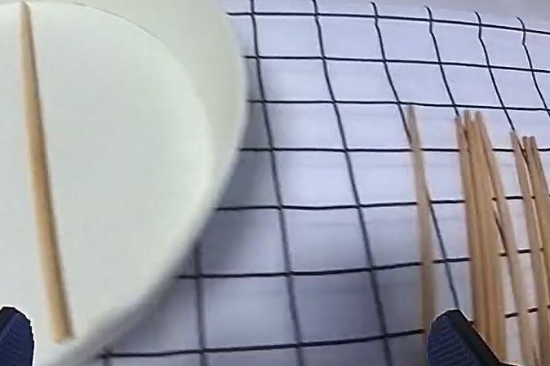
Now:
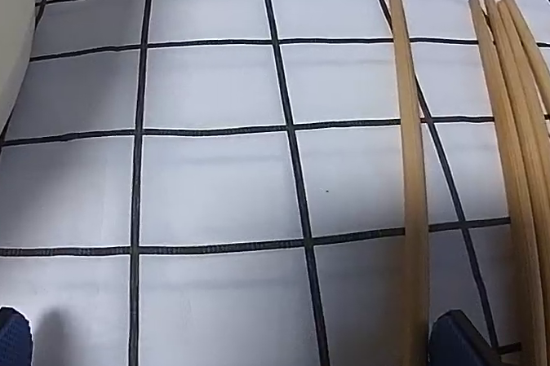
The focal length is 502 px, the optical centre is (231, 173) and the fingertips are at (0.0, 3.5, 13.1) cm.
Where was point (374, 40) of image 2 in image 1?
[398, 150]
